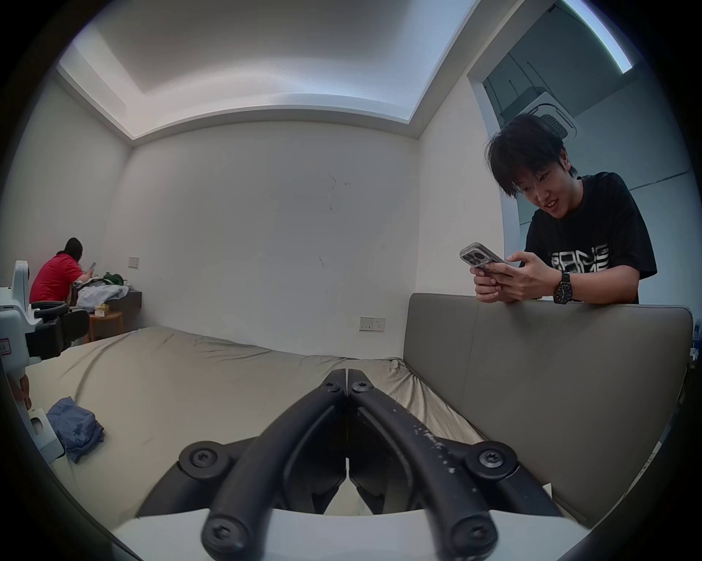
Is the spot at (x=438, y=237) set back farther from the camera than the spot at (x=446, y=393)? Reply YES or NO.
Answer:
YES.
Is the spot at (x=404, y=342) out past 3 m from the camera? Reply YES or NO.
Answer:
NO.
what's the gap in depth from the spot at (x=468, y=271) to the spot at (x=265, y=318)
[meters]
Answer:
0.48 m.
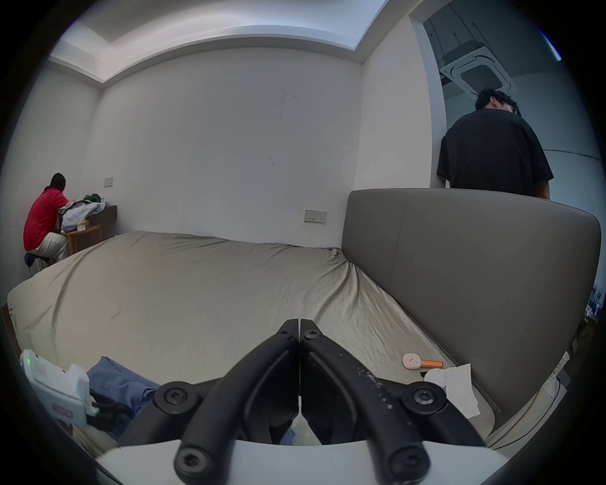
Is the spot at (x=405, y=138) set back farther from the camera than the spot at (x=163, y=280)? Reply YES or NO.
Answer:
YES.
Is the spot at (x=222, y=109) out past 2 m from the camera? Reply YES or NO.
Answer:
NO.
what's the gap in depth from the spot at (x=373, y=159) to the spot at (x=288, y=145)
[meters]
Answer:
0.18 m.
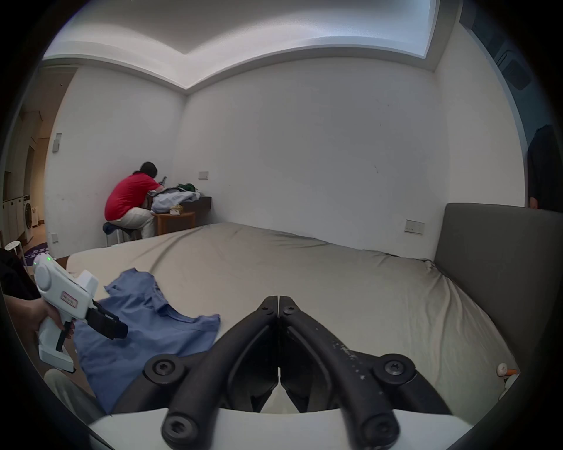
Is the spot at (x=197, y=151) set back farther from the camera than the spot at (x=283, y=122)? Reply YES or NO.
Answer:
YES.
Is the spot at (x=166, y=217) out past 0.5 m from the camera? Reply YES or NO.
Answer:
YES.
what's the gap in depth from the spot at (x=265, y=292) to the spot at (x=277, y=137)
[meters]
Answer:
0.83 m.
